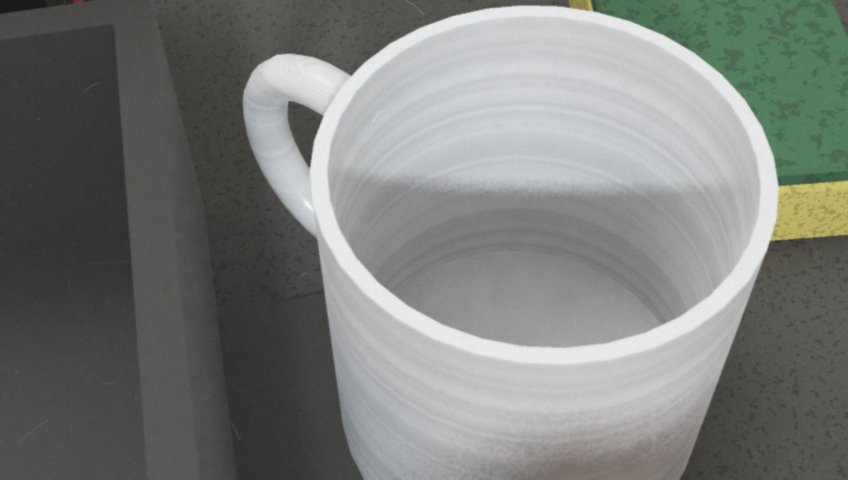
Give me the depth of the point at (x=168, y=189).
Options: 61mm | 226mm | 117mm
226mm
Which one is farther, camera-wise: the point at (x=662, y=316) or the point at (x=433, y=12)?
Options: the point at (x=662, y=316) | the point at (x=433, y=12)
the point at (x=433, y=12)
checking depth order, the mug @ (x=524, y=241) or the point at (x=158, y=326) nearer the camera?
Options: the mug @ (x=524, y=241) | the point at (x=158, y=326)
the point at (x=158, y=326)
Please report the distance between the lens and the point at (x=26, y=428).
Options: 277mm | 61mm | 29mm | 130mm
277mm
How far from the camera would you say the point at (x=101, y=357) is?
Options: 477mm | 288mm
288mm
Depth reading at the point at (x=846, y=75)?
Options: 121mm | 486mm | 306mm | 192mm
306mm
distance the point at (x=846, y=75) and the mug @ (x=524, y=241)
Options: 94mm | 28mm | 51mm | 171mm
94mm
